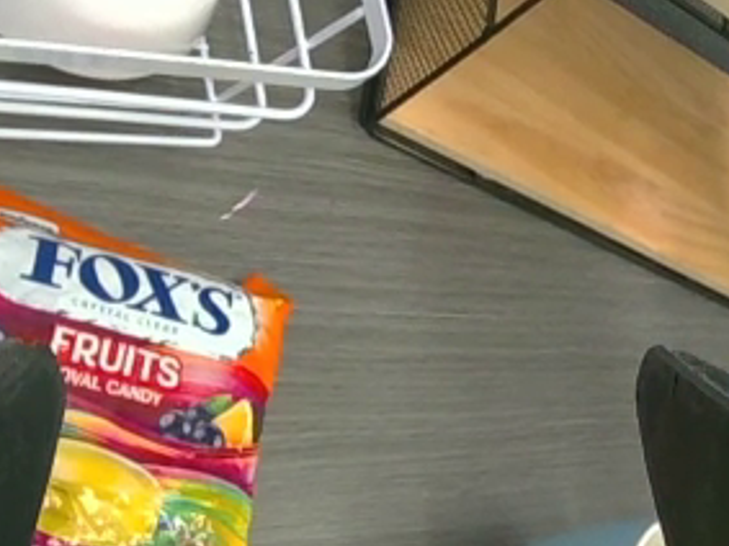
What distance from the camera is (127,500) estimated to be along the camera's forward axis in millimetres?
322

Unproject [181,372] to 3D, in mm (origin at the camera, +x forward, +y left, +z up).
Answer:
(347, 62, -34)

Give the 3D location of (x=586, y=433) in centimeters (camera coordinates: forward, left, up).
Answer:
(49.6, -10.8, -7.8)

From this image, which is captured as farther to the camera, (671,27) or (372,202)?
(671,27)

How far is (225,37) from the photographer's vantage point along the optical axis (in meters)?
0.445

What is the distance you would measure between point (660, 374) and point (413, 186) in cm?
34.7

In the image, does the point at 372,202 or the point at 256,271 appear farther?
the point at 372,202

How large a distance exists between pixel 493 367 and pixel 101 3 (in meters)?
0.242

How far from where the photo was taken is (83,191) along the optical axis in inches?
15.25

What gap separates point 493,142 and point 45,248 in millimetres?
237

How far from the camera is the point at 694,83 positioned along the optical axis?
1.998 ft

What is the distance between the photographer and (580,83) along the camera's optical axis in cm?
54.9

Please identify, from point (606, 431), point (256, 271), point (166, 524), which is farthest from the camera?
point (606, 431)

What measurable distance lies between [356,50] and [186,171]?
0.119 meters

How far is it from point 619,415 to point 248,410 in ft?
0.760

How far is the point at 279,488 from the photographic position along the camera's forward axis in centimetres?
39.8

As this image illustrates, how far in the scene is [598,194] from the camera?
53.1 cm

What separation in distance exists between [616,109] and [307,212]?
0.697ft

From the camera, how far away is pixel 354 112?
47.4 centimetres

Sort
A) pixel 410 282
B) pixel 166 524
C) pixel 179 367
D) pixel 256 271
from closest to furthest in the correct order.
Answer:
pixel 166 524, pixel 179 367, pixel 256 271, pixel 410 282

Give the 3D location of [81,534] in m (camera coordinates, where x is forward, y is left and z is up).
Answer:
(0.312, 0.087, -0.080)

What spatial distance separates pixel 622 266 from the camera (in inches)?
21.53
